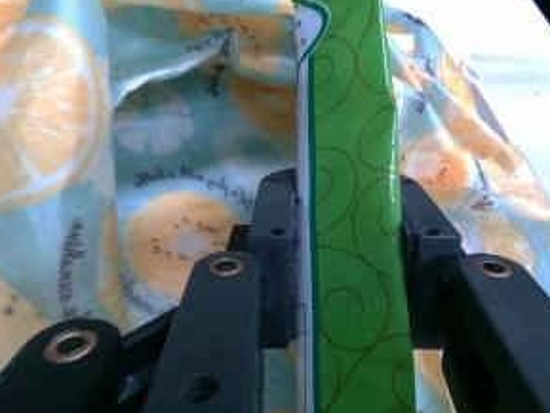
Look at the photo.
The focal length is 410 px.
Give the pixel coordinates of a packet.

<353, 168>

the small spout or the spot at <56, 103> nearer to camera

I can't tell, because I don't see any small spout.

